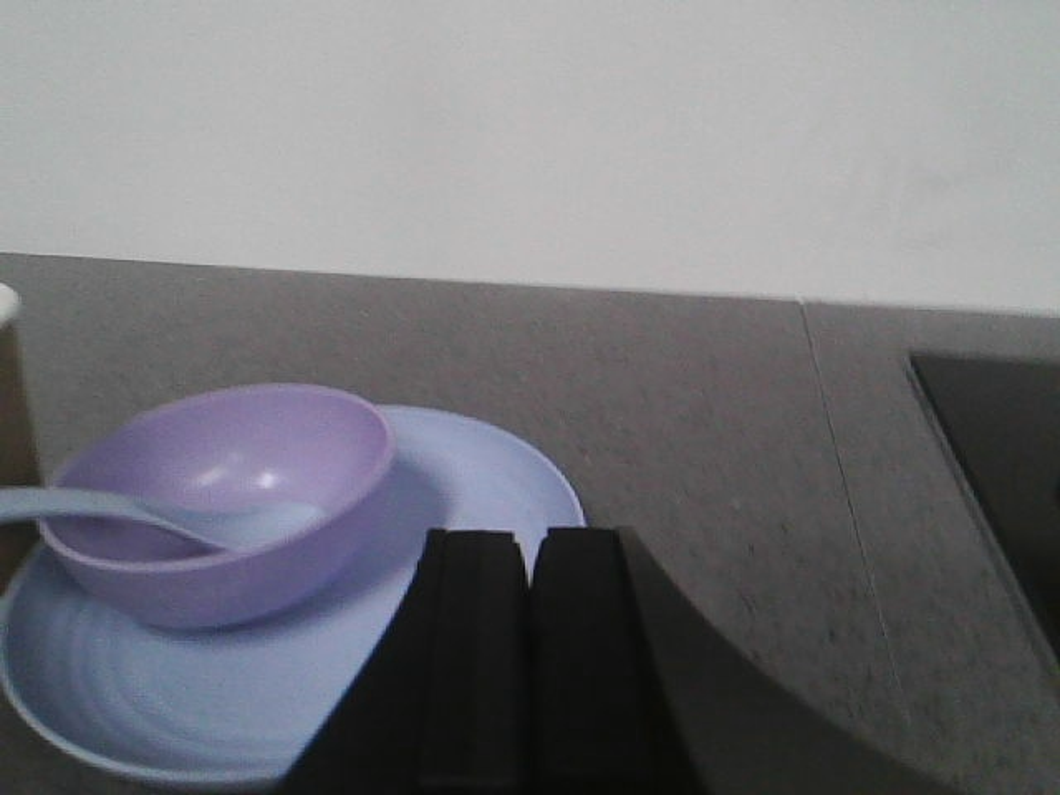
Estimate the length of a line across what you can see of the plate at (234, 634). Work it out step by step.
Real size ~ 21.3 cm
Edge pixels: (26, 719), (575, 496)
Size in the image = sqrt((575 - 26)**2 + (719 - 496)**2) = 593 px
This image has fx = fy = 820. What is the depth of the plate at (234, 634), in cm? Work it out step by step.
Depth = focal length * real size / size in the image = 820 * 21.3 / 593 = 29.5 cm
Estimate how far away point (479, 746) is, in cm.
7.1
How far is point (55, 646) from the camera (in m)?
0.305
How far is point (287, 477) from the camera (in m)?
0.384
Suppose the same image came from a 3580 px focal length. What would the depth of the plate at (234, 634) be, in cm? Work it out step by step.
Depth = focal length * real size / size in the image = 3580 * 21.3 / 593 = 128.6 cm
